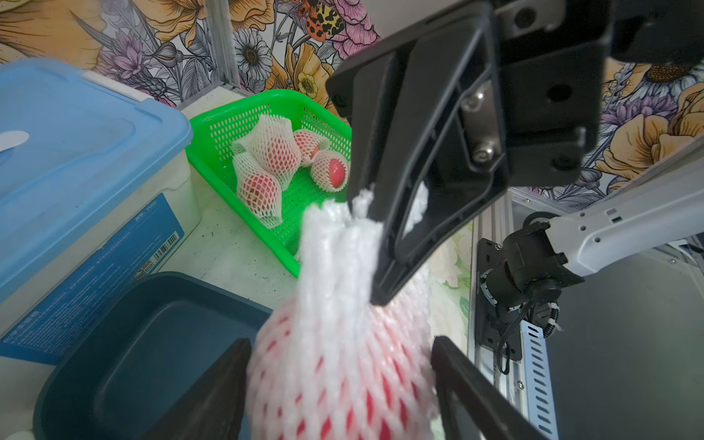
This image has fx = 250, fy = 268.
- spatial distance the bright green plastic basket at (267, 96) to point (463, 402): 54.7 cm
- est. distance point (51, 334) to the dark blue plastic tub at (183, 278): 11.6 cm
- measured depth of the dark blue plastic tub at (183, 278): 30.4 cm
